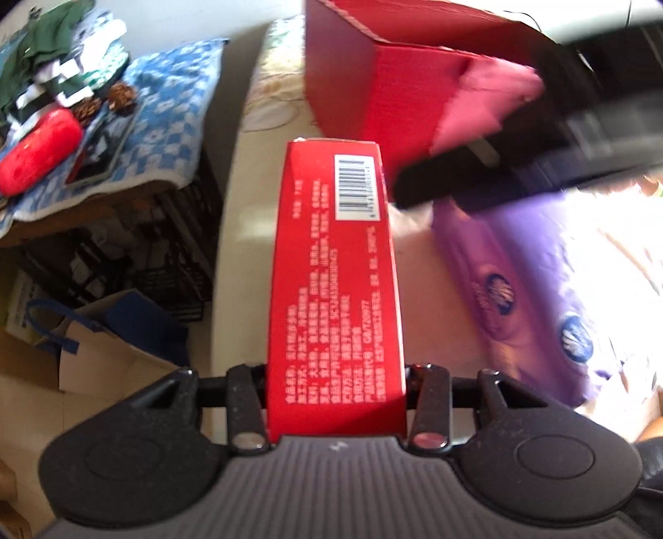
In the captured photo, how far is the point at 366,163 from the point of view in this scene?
123mm

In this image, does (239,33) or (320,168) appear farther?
(239,33)

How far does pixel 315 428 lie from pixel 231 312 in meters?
0.12

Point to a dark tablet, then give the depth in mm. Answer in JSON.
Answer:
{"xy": [100, 156], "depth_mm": 267}

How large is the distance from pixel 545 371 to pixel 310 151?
15.0 cm

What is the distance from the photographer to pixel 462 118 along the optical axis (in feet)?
0.56

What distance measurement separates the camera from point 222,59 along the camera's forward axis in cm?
53.8

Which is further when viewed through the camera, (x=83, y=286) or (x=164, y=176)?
(x=83, y=286)

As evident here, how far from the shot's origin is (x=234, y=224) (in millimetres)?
223

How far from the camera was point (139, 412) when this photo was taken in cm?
6.1

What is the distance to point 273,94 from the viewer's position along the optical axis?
306 millimetres

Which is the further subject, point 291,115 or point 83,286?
point 83,286

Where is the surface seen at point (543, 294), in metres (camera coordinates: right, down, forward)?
(0.101, 0.009, 0.130)

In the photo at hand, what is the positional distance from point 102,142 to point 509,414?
1.509ft

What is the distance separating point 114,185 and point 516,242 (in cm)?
36.1

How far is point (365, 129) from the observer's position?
16.6 cm

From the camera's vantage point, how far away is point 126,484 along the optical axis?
38 mm

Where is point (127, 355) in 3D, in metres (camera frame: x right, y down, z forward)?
(-0.555, 0.207, 0.640)
